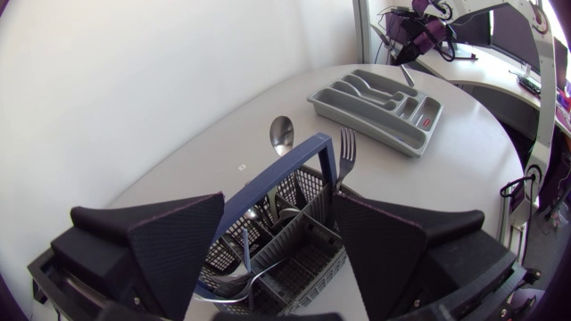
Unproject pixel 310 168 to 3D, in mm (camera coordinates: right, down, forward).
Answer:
(49, 35, 300)

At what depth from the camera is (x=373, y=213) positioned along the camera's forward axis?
71 mm

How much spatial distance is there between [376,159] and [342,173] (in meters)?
0.22

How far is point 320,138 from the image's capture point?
8.24 inches

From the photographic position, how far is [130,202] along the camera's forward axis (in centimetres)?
48.2

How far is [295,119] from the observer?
60.9cm

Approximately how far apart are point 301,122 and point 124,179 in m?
0.61

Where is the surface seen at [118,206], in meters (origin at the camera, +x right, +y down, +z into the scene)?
(-0.510, 0.196, 0.480)

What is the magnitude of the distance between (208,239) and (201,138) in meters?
0.61

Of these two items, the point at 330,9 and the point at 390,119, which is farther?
the point at 330,9

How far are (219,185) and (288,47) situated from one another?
26.03 inches

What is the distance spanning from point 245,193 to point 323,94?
0.51m

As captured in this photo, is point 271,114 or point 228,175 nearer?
point 228,175

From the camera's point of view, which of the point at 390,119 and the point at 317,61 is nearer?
the point at 390,119

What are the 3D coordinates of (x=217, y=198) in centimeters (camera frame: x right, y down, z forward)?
(-3.1, 2.8, 10.0)

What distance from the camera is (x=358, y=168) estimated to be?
1.389 feet

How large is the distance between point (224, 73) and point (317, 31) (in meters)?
0.55

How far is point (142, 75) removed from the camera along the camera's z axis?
47.8 cm

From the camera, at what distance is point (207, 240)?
0.09m

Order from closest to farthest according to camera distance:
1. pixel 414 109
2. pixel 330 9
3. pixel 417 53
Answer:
pixel 417 53
pixel 414 109
pixel 330 9

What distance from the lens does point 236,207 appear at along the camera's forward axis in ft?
0.51

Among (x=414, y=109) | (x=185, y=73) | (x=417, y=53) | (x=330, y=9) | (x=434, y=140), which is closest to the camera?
(x=417, y=53)

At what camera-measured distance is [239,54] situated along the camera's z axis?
68.0cm
